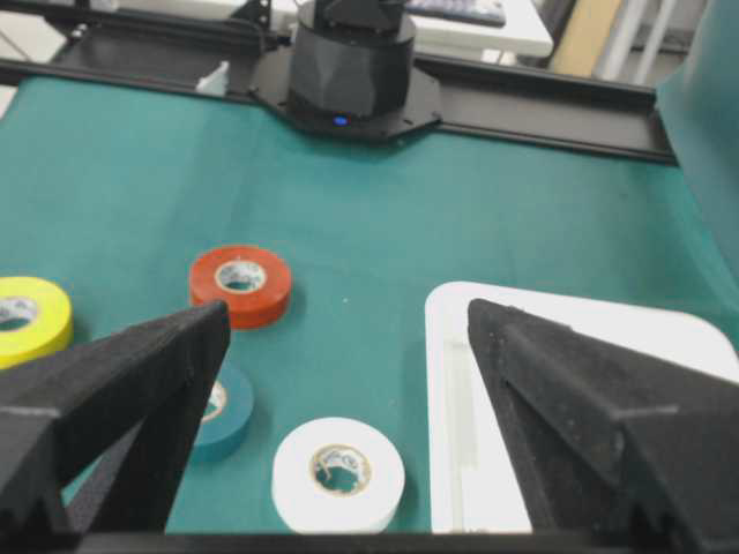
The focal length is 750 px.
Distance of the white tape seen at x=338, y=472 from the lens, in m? 0.428
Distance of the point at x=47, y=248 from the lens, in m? 0.551
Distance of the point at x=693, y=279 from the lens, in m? 0.636
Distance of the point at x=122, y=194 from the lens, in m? 0.614
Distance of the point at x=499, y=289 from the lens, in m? 0.526
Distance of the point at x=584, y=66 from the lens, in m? 2.061
